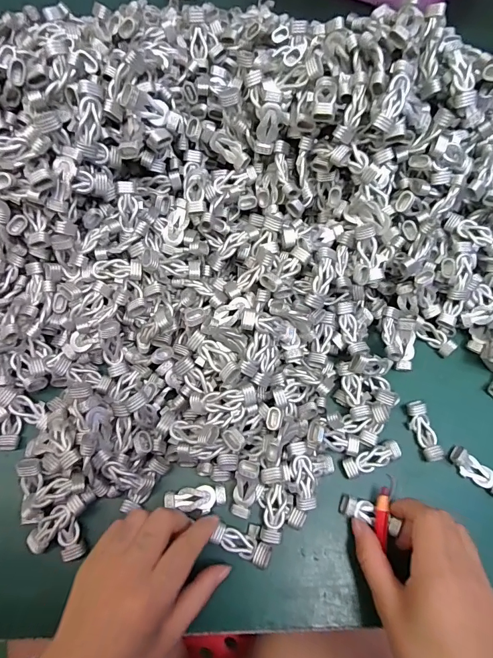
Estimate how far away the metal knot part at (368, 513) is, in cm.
28.3
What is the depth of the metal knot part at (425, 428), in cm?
30.6
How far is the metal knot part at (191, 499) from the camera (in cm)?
28.1
